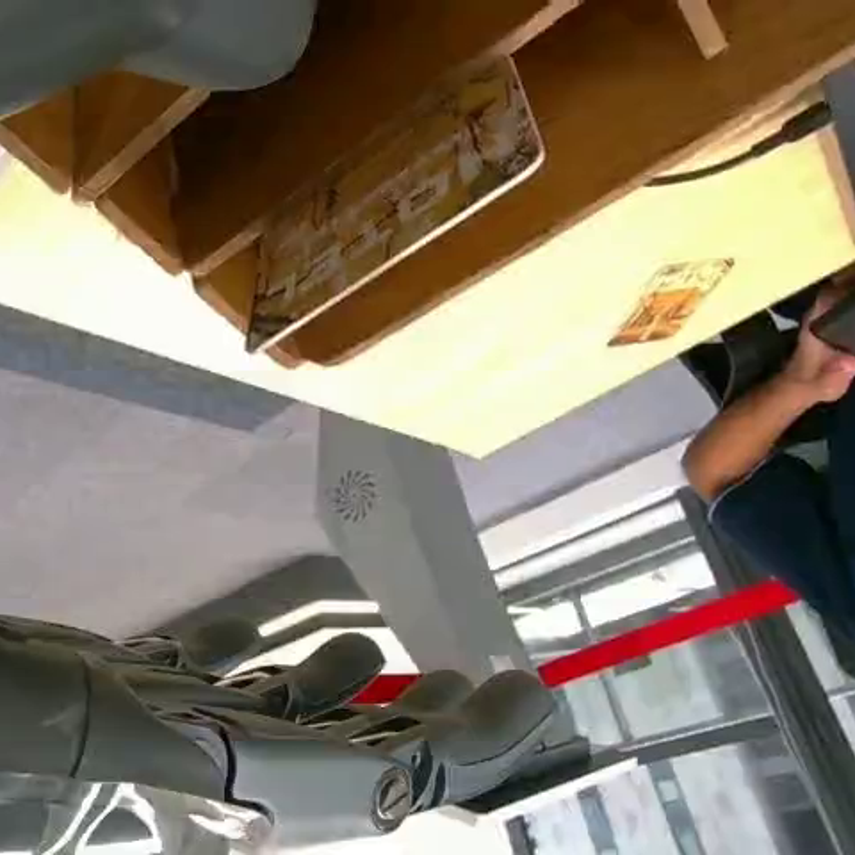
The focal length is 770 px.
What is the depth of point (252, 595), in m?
3.158
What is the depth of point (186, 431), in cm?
199.0
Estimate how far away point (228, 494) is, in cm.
236.5
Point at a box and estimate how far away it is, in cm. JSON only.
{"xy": [394, 198], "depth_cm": 12.6}
